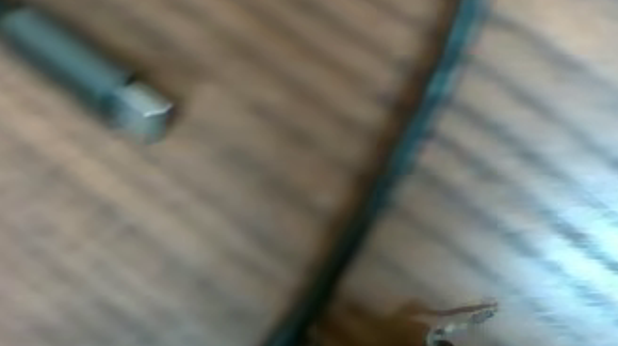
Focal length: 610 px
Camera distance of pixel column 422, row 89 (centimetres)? 9.7
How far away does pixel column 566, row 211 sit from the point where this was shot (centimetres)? 9.4
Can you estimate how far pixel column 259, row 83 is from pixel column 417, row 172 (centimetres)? 3.0
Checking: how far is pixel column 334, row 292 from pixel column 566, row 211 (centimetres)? 3.9
